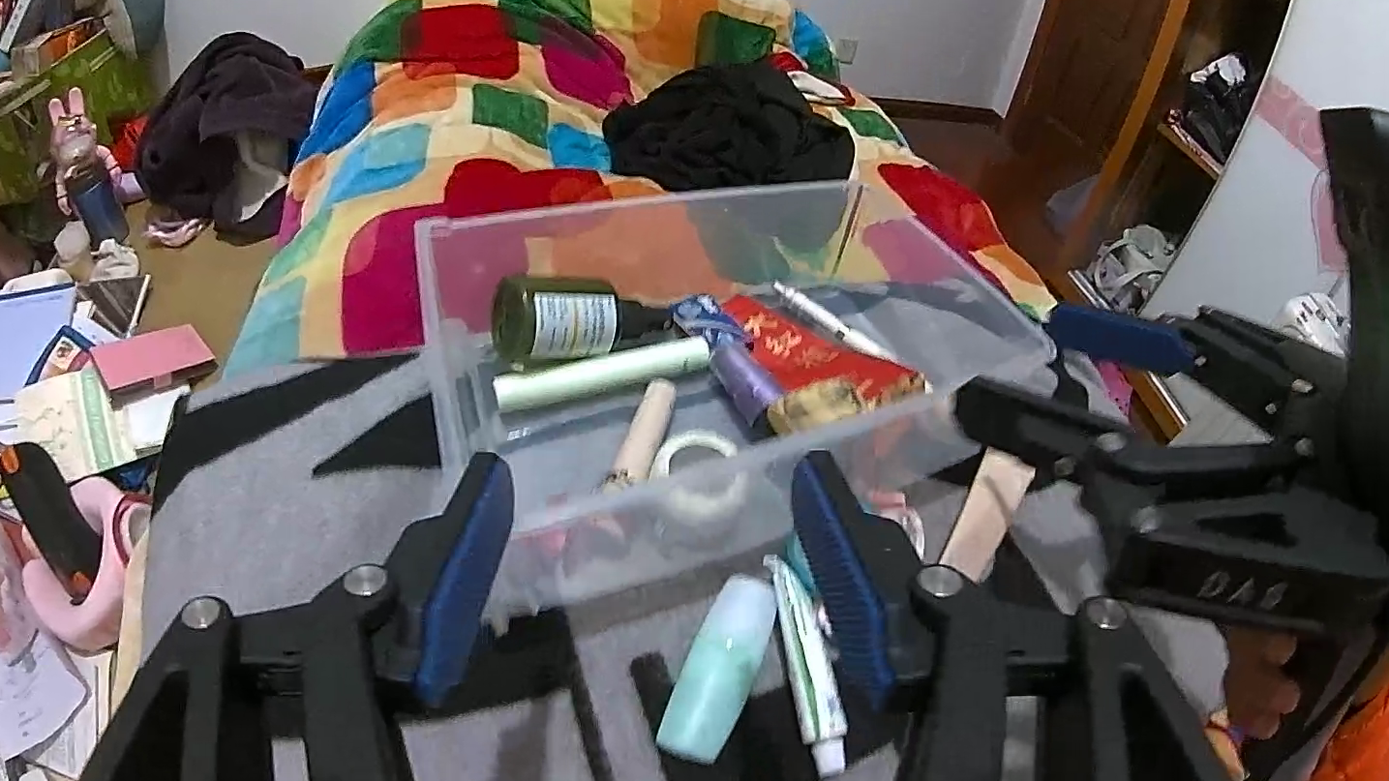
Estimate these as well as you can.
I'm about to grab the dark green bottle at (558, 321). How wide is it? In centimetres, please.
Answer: 3.5 centimetres
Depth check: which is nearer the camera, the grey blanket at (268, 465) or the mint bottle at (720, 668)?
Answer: the mint bottle
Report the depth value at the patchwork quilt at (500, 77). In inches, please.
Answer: 27.6 inches
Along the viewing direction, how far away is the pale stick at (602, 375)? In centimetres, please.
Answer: 27.4 centimetres
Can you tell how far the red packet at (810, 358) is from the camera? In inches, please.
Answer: 11.9 inches
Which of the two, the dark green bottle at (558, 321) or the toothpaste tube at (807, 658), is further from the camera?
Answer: the dark green bottle
